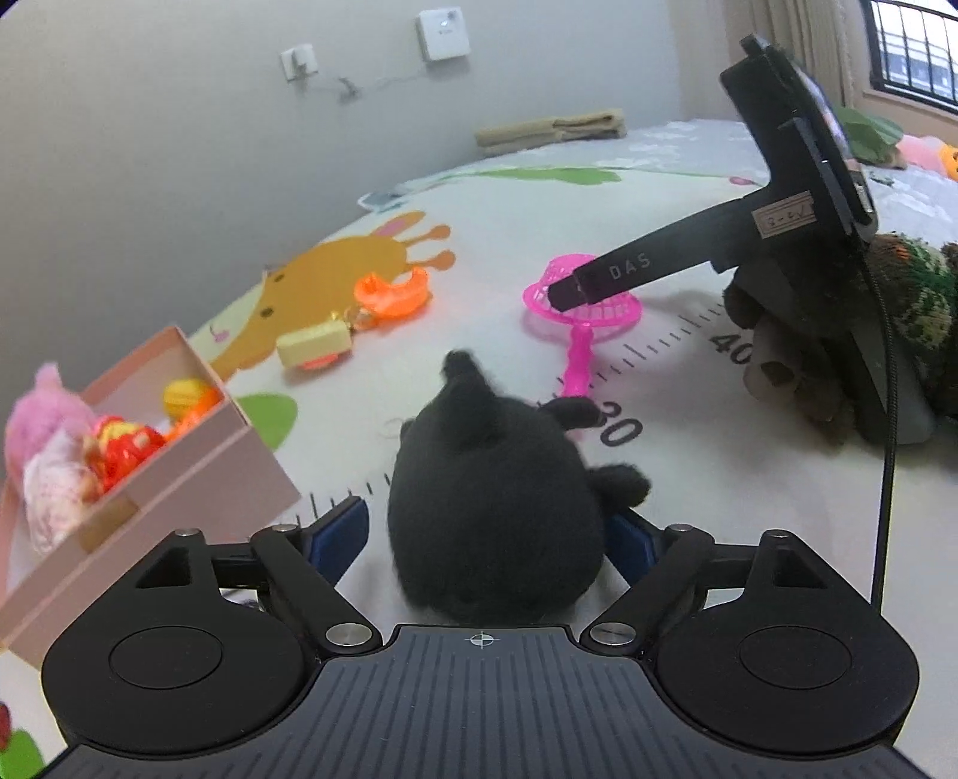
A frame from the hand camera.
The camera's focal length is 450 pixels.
If the camera had to face away from the cream block toy, which way would it rotate, right or left?
Answer: right
Which half of the picture (left or right) would you mask so that the cream block toy stays visible?
Answer: right
